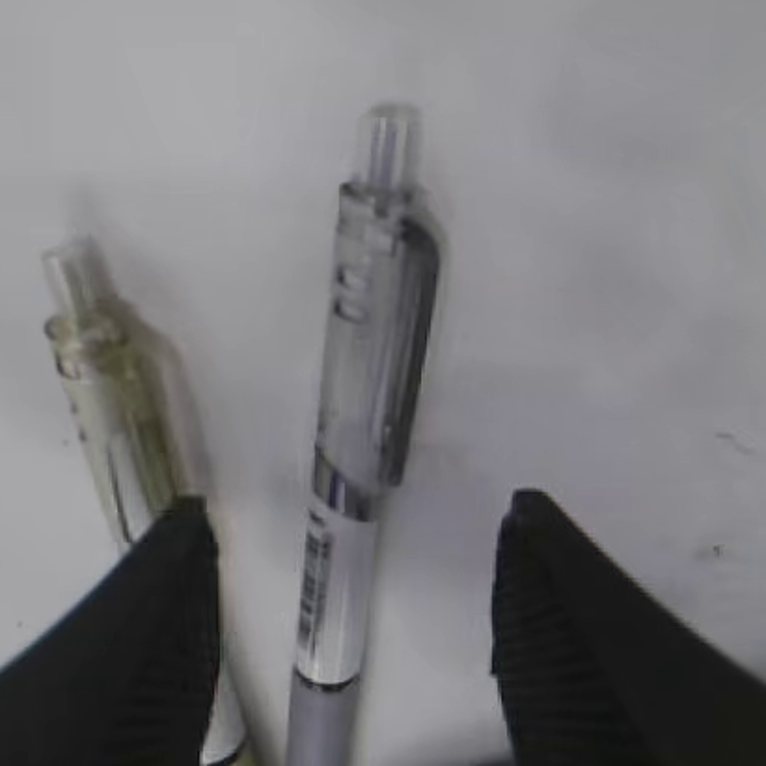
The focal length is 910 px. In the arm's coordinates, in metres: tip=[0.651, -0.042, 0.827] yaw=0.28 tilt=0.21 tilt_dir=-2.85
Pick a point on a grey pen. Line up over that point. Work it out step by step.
Grey pen: at (360, 532)
Where the gripper would land: (379, 428)
Offset right in the picture ≈ -0.003 m
Offset up in the picture ≈ -0.018 m
Picture right, in the arm's axes = (cos(yaw), sin(yaw)) = (cos(0.28), sin(0.28)) = (0.961, 0.276)
Picture up, in the arm's axes = (-sin(yaw), cos(yaw)) = (-0.276, 0.961)
Move = offset right × picture right + offset up × picture up = -0.003 × (0.961, 0.276) + (-0.018) × (-0.276, 0.961) = (0.002, -0.018) m
New position = tip + move = (0.651, -0.042) + (0.002, -0.018) = (0.653, -0.060) m
Distance to move = √(0.002² + (-0.018)²) = 0.018 m
Lined up already (within 0.02 m)? 0.018 < 0.02, so yes
